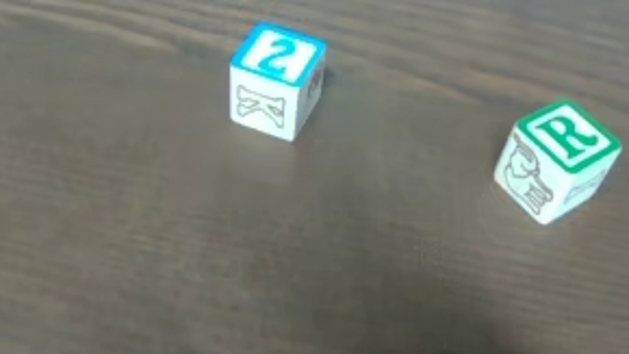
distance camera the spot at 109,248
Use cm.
The spot at 109,248 is at a depth of 24.6 cm.
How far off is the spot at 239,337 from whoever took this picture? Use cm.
The camera is separated from the spot at 239,337 by 22.8 cm.
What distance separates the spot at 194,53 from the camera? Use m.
The z-distance from the camera to the spot at 194,53 is 0.313 m.
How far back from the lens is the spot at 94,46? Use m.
Relative to the camera, the spot at 94,46 sits at a depth of 0.310 m.
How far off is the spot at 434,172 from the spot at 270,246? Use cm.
Taking depth into account, the spot at 270,246 and the spot at 434,172 are 7.4 cm apart.
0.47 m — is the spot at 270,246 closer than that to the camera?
Yes.
